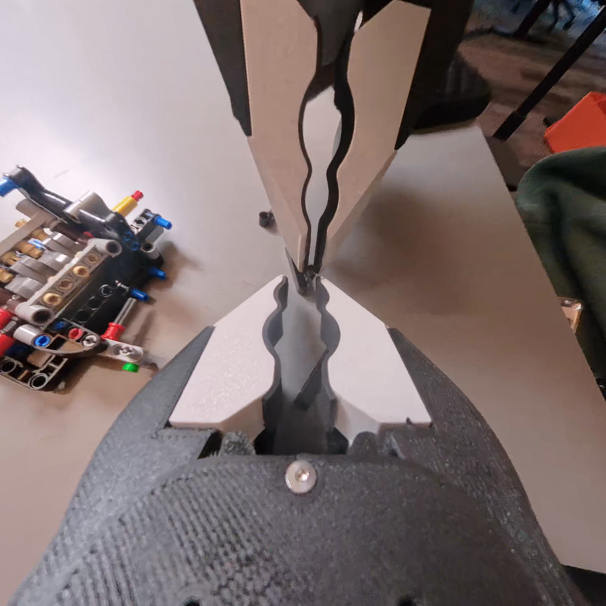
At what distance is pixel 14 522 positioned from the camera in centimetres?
10.6

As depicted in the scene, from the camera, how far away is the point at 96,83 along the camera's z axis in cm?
20.8

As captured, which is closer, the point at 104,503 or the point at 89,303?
the point at 104,503

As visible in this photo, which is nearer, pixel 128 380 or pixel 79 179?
pixel 128 380

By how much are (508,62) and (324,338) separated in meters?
3.262

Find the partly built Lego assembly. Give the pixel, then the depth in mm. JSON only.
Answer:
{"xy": [65, 288], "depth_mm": 116}

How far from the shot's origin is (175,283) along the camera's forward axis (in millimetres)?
158

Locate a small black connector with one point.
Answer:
(266, 218)

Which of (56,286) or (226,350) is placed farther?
(56,286)

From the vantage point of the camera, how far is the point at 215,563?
40 mm

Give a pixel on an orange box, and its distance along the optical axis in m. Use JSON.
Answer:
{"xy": [580, 124], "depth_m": 1.585}

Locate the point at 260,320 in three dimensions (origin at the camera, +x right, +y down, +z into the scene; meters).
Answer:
(-0.017, 0.007, 0.099)

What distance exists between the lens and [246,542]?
42 mm

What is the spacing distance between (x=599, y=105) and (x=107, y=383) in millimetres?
2656

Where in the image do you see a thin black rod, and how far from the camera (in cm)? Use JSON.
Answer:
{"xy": [311, 377], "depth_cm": 15.0}

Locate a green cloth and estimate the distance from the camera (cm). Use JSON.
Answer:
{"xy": [570, 246], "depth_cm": 21.9}

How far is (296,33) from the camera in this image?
8.4 cm

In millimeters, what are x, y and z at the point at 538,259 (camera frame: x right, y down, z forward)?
(205, -38, 222)

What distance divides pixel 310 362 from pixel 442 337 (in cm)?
9.6

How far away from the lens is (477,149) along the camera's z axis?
268mm

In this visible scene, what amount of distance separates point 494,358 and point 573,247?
135mm

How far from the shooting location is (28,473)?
112mm
